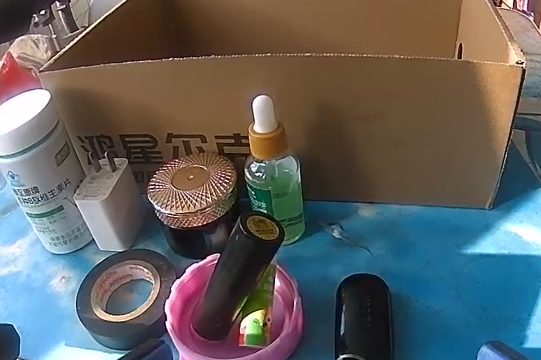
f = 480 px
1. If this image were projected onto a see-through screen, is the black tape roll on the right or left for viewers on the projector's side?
Left
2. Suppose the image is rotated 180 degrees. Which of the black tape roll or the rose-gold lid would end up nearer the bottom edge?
The rose-gold lid
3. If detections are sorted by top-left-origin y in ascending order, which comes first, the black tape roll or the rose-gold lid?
The rose-gold lid
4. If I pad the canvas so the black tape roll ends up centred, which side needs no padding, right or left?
Right
